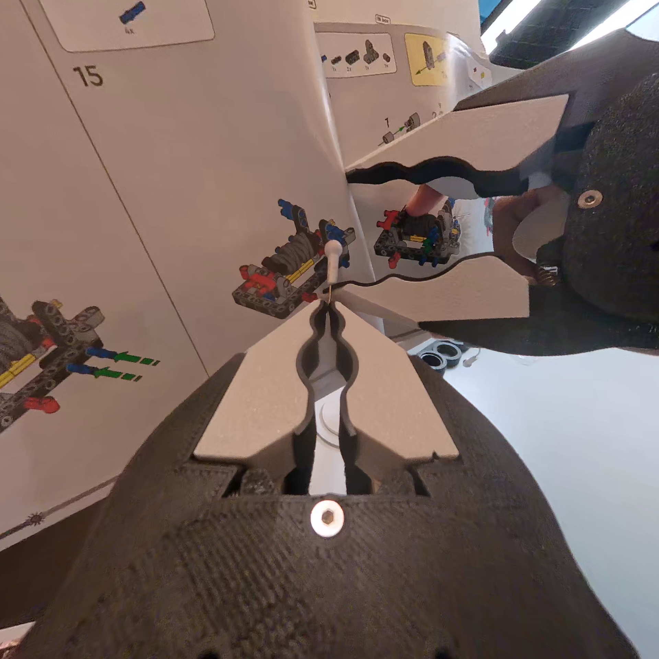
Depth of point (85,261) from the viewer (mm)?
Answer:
Approx. 99 millimeters.
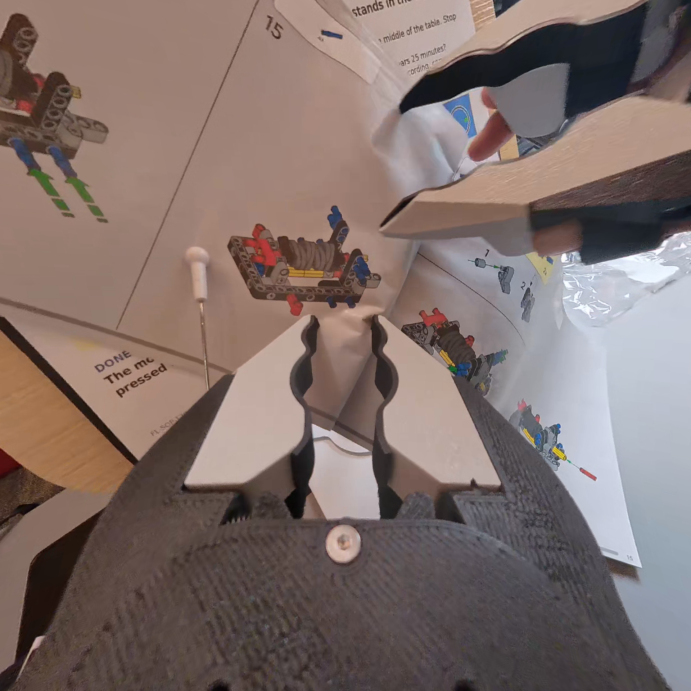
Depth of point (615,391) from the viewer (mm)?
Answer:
Approx. 281 millimeters.
